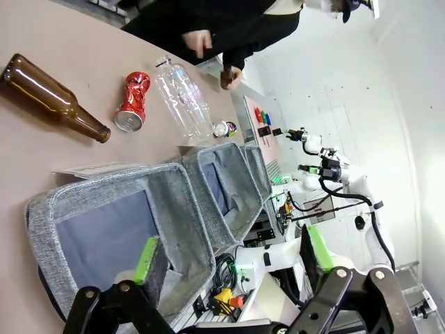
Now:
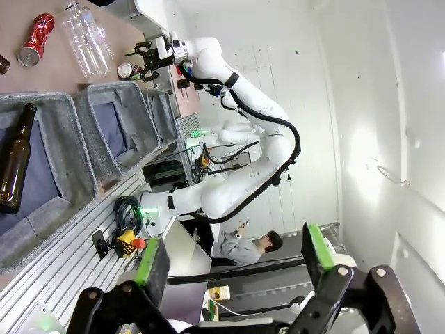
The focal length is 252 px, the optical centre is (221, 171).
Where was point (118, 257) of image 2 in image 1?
[214, 315]
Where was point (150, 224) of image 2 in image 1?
[245, 280]
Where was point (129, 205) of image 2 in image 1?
[225, 262]
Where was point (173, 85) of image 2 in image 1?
[255, 134]
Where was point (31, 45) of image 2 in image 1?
[130, 109]
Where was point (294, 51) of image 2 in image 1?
[365, 87]
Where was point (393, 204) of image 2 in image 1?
out of view
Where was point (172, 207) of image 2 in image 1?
[268, 263]
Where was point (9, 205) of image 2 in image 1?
hidden
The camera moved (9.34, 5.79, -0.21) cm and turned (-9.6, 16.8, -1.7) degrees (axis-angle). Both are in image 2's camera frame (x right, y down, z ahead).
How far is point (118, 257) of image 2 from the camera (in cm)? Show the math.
In image 1: (214, 315)
Lens distortion: too large to triangulate
Estimated depth ≈ 81.3 cm
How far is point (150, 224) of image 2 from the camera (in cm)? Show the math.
In image 1: (245, 280)
Lens distortion: too large to triangulate
Estimated depth ≈ 106.9 cm
